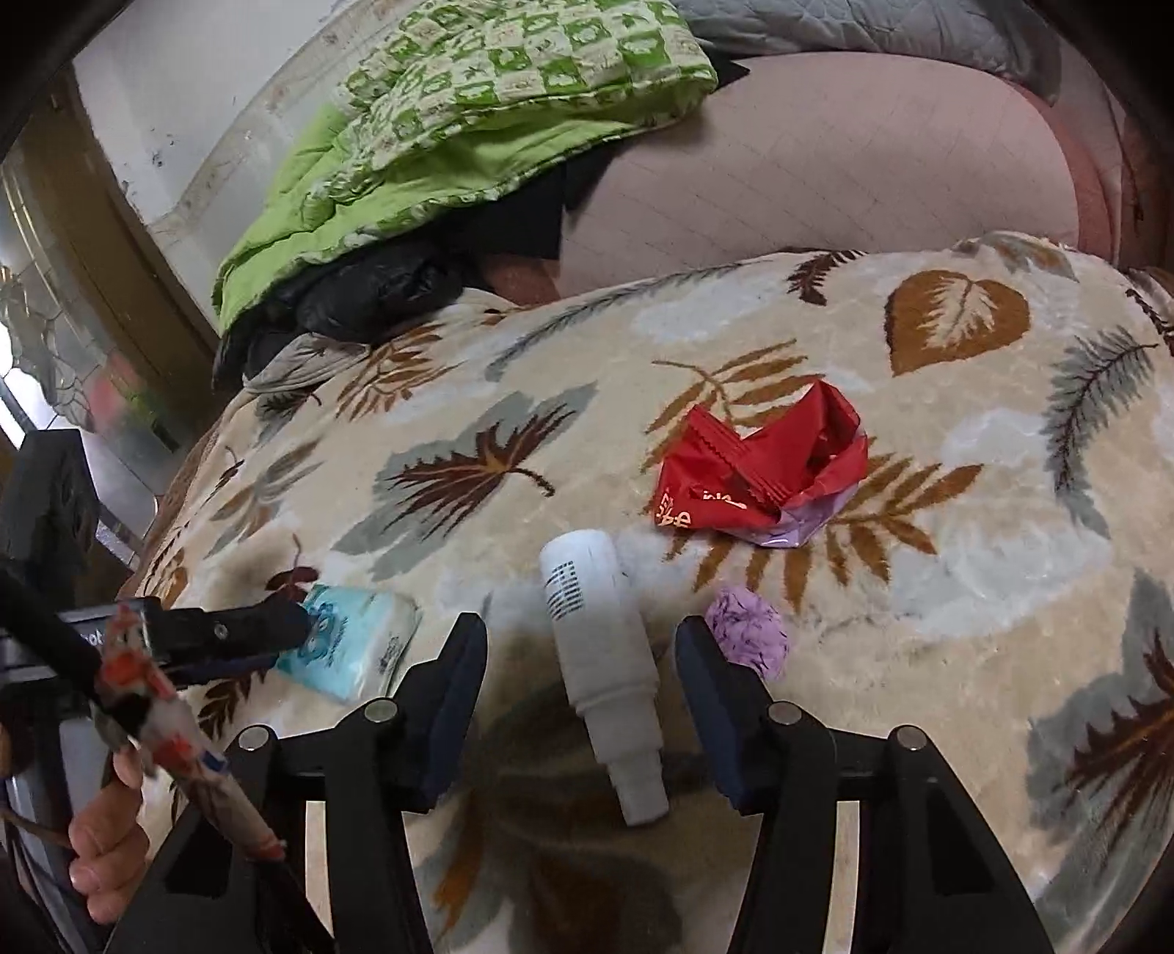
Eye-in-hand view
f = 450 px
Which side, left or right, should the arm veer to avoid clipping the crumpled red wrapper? left
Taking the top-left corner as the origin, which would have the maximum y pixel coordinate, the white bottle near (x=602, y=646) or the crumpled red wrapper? the white bottle
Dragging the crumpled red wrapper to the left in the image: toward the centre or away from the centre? toward the centre
